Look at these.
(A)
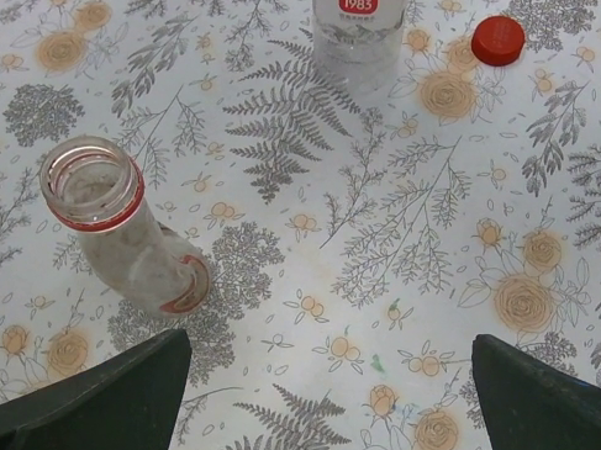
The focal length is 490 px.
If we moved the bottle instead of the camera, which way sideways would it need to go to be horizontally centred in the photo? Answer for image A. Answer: right
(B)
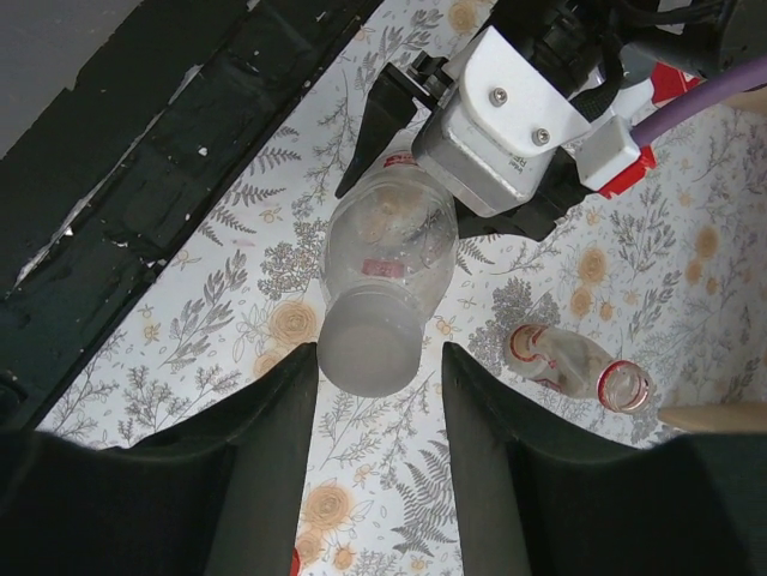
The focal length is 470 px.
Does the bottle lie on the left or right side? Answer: right
